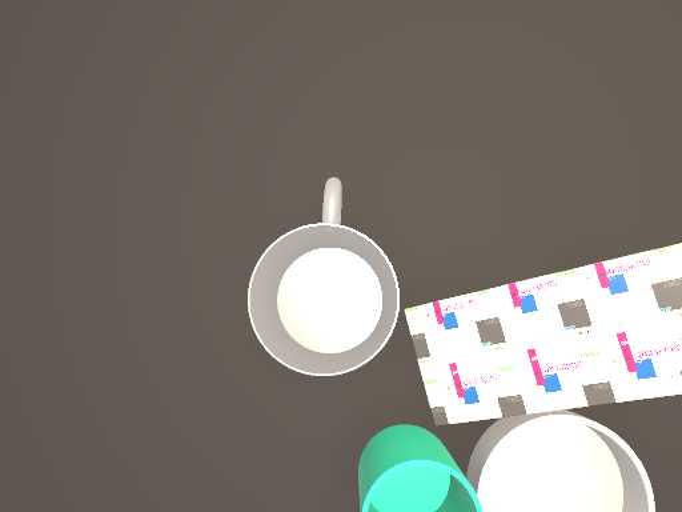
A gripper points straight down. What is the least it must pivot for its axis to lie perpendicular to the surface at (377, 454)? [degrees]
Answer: around 90°
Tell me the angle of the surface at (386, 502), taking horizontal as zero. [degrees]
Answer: around 0°
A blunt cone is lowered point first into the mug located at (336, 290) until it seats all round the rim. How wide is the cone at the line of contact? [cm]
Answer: around 8 centimeters
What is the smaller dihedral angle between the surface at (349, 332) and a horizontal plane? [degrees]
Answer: around 0°
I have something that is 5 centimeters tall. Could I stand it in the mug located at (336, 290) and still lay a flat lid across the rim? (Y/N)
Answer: Y
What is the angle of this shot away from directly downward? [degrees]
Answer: around 6°
